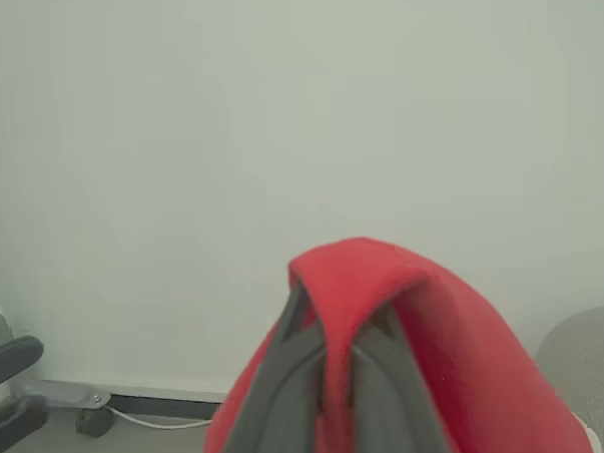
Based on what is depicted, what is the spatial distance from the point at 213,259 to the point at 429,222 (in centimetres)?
36.1

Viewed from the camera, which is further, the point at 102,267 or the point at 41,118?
the point at 102,267

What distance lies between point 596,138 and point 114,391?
3.155 ft

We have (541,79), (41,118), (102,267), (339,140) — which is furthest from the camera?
(102,267)

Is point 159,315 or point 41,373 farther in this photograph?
point 41,373

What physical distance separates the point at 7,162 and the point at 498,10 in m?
0.81

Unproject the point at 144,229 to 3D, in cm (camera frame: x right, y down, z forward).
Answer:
(-26.7, 0.3, 85.0)

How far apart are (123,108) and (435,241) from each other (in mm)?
513

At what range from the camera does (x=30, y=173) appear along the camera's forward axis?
2.846 feet

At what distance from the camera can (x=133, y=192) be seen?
82.6 centimetres

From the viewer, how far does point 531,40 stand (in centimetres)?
57.3

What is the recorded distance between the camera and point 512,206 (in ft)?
2.17

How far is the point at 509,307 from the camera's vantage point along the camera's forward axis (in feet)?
2.33

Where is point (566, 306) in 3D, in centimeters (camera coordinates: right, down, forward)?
(38.2, 11.5, 69.4)

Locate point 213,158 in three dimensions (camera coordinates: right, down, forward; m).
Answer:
(-0.136, -0.104, 0.761)

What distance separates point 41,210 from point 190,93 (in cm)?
37.9

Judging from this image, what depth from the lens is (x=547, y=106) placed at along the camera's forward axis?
59.8 cm

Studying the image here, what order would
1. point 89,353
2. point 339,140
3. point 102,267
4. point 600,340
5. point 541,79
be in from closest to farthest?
point 600,340 < point 541,79 < point 339,140 < point 102,267 < point 89,353

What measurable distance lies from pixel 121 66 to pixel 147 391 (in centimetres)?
61.8

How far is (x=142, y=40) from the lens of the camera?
715mm

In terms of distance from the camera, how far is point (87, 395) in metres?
1.01

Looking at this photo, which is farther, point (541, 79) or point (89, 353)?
point (89, 353)

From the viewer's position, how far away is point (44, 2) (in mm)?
732
